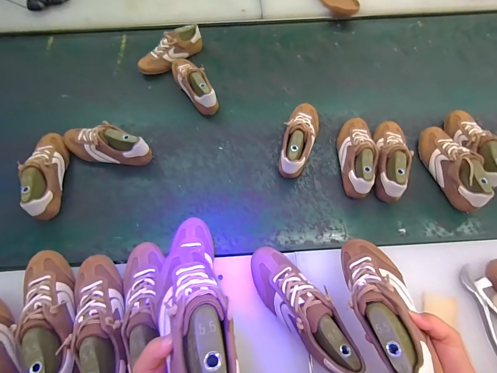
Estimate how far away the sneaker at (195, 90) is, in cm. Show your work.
Edges: (176, 58), (217, 110)
Physical span across the line of sight ≈ 19.8 cm
Apparent span = √((217 − 176)² + (110 − 58)²) = 66 px
Focal length ≈ 260 px
Depth = focal length × physical span / apparent span = 260 × 19.8 / 66 = 78.0 cm
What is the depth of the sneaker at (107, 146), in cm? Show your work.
Edges: (63, 138), (149, 146)
Physical span across the line of sight ≈ 21.9 cm
Apparent span = √((149 − 63)² + (146 − 138)²) = 86 px
Depth = focal length × physical span / apparent span = 260 × 21.9 / 86 = 66.2 cm
